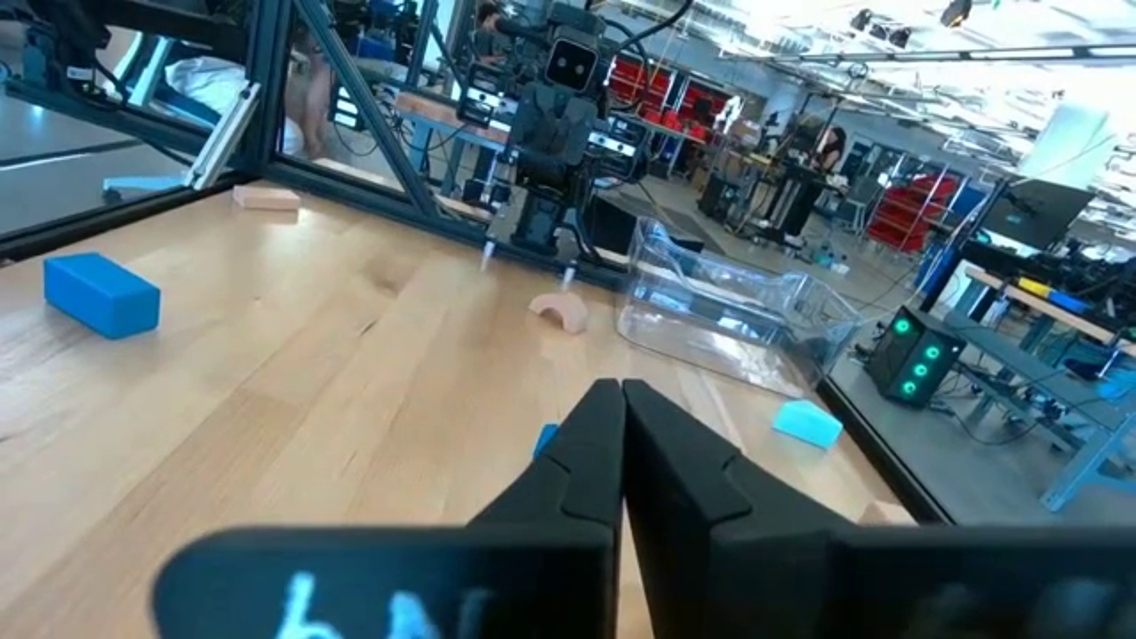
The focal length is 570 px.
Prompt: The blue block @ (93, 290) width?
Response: about 4.1 centimeters

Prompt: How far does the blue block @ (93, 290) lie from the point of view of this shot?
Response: about 34.8 centimeters

